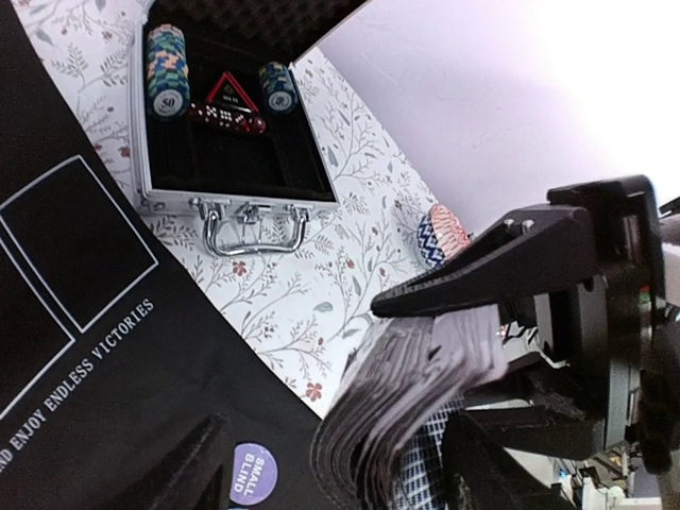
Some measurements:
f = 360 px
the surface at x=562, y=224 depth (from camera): 91 mm
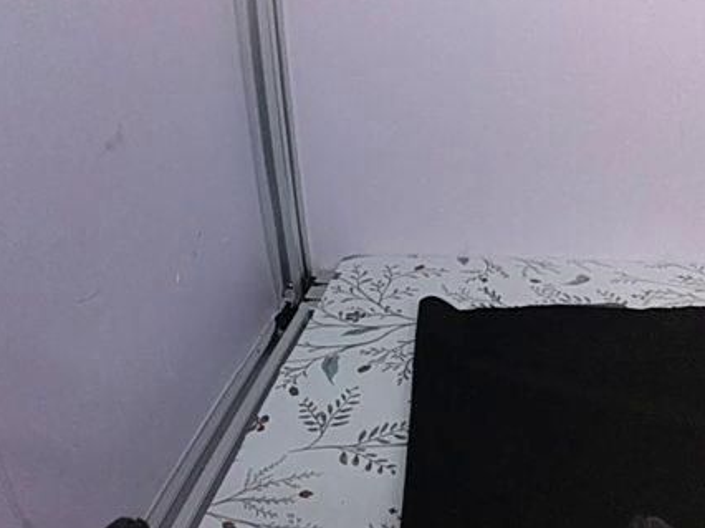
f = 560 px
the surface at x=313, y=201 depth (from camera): 522 mm
